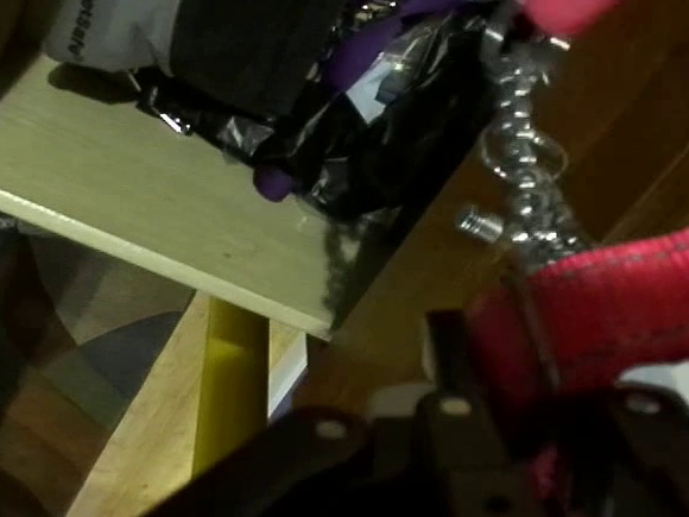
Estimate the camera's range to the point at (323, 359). 0.466 m
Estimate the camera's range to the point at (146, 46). 0.459 m
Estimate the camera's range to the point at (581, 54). 0.343 m
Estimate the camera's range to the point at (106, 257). 1.592 m
